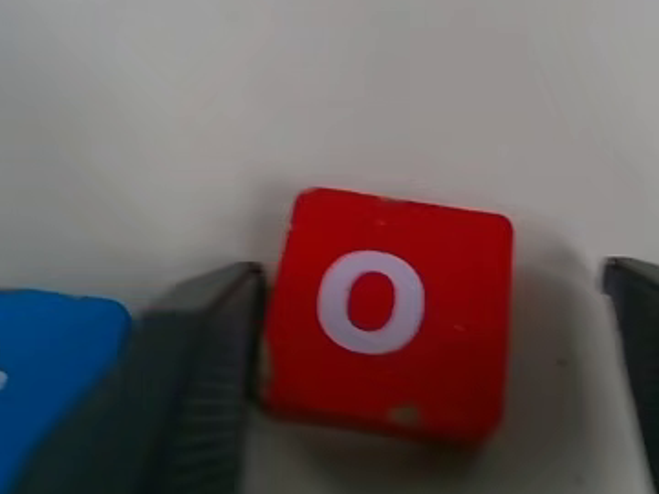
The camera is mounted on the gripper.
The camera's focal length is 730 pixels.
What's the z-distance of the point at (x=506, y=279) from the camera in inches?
about 3.7 in
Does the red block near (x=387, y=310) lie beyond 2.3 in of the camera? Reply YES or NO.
YES
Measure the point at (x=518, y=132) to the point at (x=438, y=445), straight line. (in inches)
about 2.0 in
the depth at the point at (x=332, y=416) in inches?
about 3.5 in
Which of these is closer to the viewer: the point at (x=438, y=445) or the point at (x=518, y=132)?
the point at (x=438, y=445)
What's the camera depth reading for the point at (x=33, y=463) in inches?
about 2.7 in
